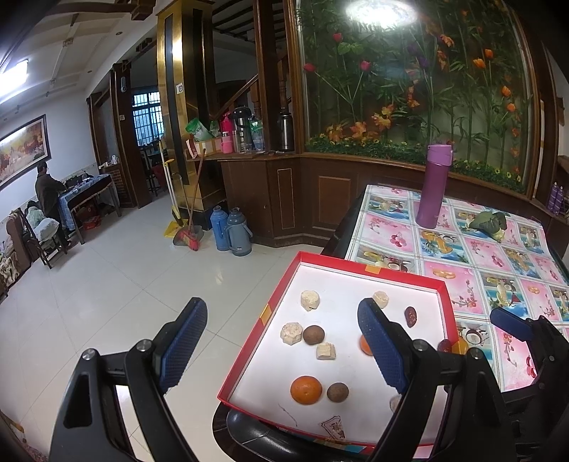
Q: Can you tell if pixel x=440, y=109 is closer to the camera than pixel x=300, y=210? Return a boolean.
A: true
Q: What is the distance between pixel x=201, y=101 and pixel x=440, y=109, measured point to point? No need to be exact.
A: roughly 6 feet
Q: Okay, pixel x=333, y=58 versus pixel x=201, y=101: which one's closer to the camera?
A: pixel x=333, y=58
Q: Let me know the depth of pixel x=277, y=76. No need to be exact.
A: roughly 4 feet
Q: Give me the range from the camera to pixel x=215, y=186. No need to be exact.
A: roughly 7 feet
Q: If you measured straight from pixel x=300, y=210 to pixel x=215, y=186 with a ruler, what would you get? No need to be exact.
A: roughly 3 feet
